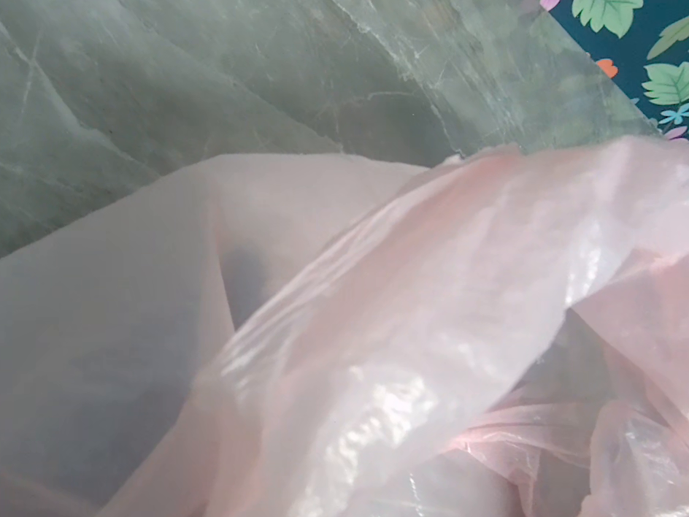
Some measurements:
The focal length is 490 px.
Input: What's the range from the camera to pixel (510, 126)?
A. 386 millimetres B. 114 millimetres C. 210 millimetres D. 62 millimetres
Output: A. 386 millimetres
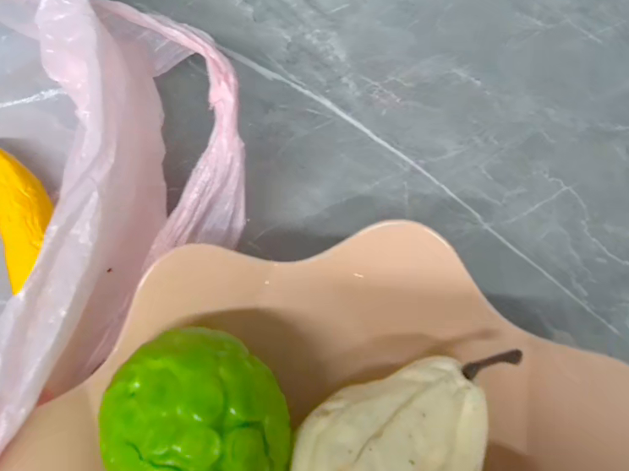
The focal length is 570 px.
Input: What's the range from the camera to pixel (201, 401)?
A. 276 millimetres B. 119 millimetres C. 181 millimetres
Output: C. 181 millimetres
